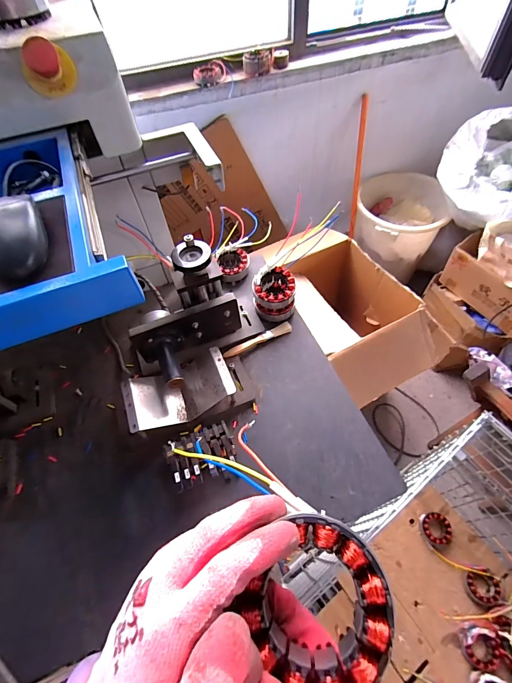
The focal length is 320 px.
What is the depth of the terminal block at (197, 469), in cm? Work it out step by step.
Edges: (166, 461), (234, 441)
Real span parallel to the image plane ≈ 11.6 cm
Span in the image = √((234 - 166)² + (461 - 441)²) = 71 px
Distance from the camera = focal length × real span / span in the image = 320 × 11.6 / 71 = 52.3 cm
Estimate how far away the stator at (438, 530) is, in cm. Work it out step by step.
Edges: (436, 512), (436, 549)
Real span parallel to the image plane ≈ 11.6 cm
Span in the image = 549 - 512 = 37 px
Distance from the camera = focal length × real span / span in the image = 320 × 11.6 / 37 = 100.3 cm
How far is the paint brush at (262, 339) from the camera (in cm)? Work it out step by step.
Edges: (223, 358), (291, 325)
Real span parallel to the image plane ≈ 15.3 cm
Span in the image = √((291 - 223)² + (358 - 325)²) = 76 px
Distance from the camera = focal length × real span / span in the image = 320 × 15.3 / 76 = 64.4 cm
